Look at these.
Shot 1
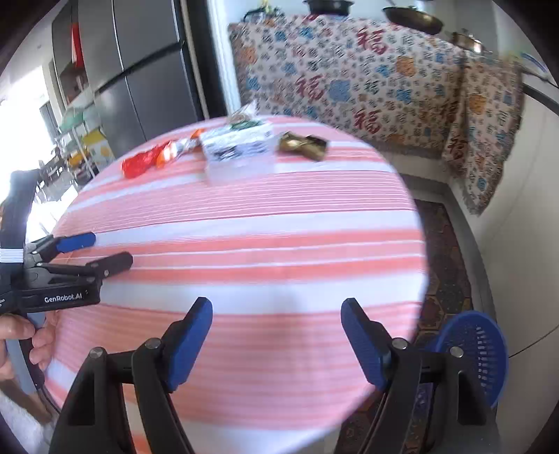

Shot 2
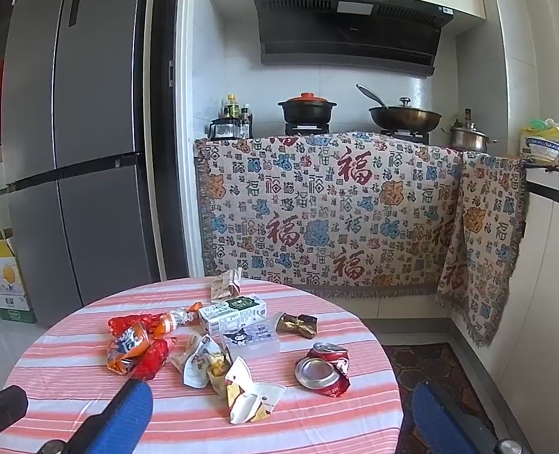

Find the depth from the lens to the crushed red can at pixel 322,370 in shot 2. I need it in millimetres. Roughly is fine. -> 392 millimetres.
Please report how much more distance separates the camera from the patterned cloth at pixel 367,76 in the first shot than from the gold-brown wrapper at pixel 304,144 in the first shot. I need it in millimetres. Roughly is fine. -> 293 millimetres.
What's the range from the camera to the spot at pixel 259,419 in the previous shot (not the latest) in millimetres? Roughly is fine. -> 106 millimetres.
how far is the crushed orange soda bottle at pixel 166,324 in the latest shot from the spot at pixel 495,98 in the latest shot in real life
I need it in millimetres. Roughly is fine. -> 1517 millimetres.
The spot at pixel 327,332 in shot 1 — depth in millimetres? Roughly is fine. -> 144 millimetres.
